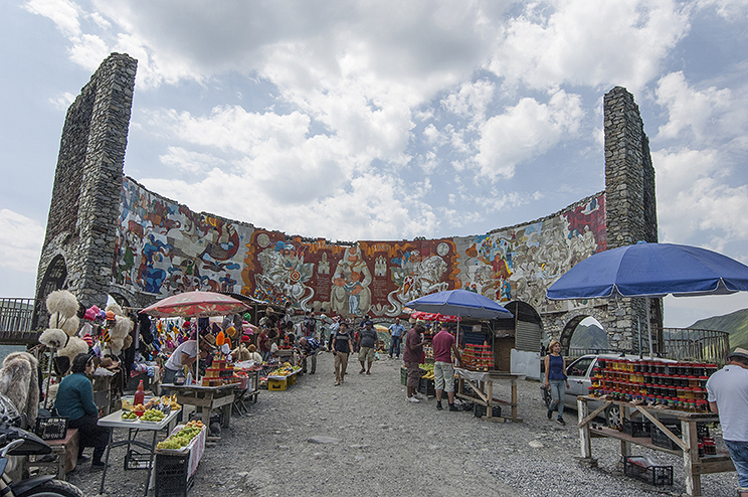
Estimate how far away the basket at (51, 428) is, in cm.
460.5
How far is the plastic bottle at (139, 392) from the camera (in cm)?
541.8
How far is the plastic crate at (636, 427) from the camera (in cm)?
540.6
